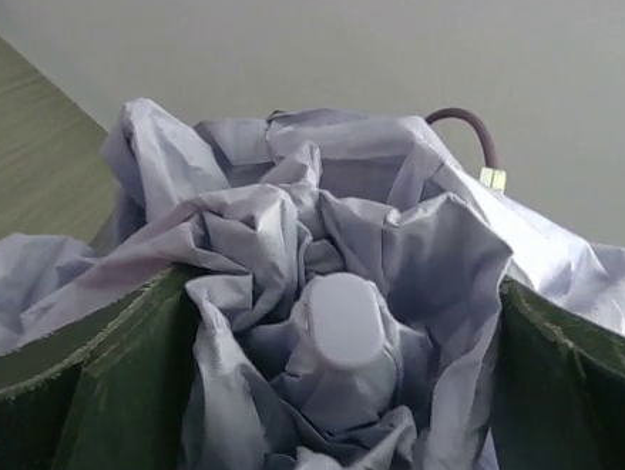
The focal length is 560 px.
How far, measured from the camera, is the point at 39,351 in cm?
9.0

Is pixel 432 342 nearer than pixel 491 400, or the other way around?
pixel 491 400

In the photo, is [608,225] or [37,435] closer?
[37,435]

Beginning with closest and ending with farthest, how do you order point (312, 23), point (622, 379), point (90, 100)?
point (622, 379), point (312, 23), point (90, 100)

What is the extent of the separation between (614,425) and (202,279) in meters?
0.087

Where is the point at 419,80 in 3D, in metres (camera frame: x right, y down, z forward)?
(0.131, -0.189, 0.667)

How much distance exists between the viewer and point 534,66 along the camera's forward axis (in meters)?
0.623

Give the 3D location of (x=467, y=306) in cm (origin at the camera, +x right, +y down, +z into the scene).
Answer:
(3.8, 1.7, 13.5)

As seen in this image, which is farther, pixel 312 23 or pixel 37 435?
pixel 312 23

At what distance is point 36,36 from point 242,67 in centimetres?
29.4

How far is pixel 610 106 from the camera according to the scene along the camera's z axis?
0.623 m

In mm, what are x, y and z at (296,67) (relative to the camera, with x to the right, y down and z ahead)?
(-19, -211, 698)

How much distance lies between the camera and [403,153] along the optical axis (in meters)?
0.164

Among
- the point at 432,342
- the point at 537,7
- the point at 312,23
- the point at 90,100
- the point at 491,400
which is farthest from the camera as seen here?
the point at 90,100

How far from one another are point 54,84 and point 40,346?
2.438ft

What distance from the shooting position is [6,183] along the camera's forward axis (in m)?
0.606

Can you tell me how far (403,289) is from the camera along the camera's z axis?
0.140 metres

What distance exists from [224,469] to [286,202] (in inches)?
2.34

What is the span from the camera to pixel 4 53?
2.340ft

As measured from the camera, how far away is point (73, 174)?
673 mm

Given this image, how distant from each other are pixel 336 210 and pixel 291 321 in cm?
3.1

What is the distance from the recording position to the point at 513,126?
2.179ft

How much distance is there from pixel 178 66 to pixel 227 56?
0.231 ft
